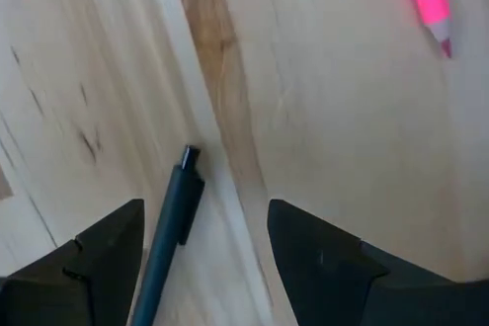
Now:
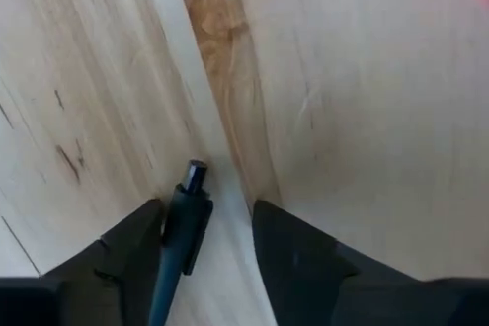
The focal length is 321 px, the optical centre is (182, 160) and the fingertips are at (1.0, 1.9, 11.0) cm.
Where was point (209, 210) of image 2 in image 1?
[201, 187]
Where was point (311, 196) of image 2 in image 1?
[287, 179]
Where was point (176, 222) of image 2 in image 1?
[172, 197]
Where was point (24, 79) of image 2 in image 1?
[56, 76]
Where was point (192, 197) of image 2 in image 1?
[187, 173]
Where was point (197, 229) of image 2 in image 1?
[190, 204]
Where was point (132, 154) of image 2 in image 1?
[141, 140]
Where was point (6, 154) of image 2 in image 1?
[36, 138]
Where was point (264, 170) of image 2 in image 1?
[249, 156]
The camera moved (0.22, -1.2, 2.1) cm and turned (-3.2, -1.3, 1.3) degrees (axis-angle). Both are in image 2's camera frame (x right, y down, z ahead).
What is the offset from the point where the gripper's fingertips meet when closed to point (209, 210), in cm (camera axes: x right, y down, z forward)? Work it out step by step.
In image 1: (201, 187)
Lens distortion: small
Without the rotation = (201, 187) rotated by (3.2, 1.3, -1.3) degrees = (209, 169)
Parallax in y = 169 − 210 = -41 px
Pixels from centre = 169 − 160 = 9 px
Depth = (focal length × move down − pixels from centre × move ahead) ÷ parallax = (321 × (-1.2) − 9 × 2.1) ÷ (-41) = (-385.2 − 18.9) ÷ (-41) = -404.1 ÷ (-41) = 9.9 cm
Right of the camera = (x − centre x) × depth ÷ focal length = (209 − 182) × 9.9 ÷ 321 = 0.8 cm
Down from the camera = (y − centre y) × depth ÷ focal length = (210 − 160) × 9.9 ÷ 321 = 1.5 cm
Offset = (right, down, depth) − fingertips = (0.8, 1.5, 9.9) − (1.0, 1.9, 11.0) = (-0.2, -0.4, -1.1) cm
Between the fingers? yes
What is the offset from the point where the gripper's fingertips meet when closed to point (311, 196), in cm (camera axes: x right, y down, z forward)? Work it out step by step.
In image 1: (287, 179)
Lens distortion: small
Without the rotation = (287, 179) rotated by (3.2, 1.3, -1.3) degrees = (295, 159)
Parallax in y = 159 − 196 = -37 px
Pixels from centre = 159 − 160 = -1 px
Depth = (focal length × move down − pixels from centre × move ahead) ÷ parallax = (321 × (-1.2) − (-1) × 2.1) ÷ (-37) = (-385.2 − (-2.1)) ÷ (-37) = -383.1 ÷ (-37) = 10.4 cm
Right of the camera = (x − centre x) × depth ÷ focal length = (311 − 182) × 10.4 ÷ 321 = 4.2 cm
Down from the camera = (y − centre y) × depth ÷ focal length = (196 − 160) × 10.4 ÷ 321 = 1.2 cm
Offset = (right, down, depth) − fingertips = (4.2, 1.2, 10.4) − (1.0, 1.9, 11.0) = (3.2, -0.7, -0.6) cm
Between the fingers? maybe
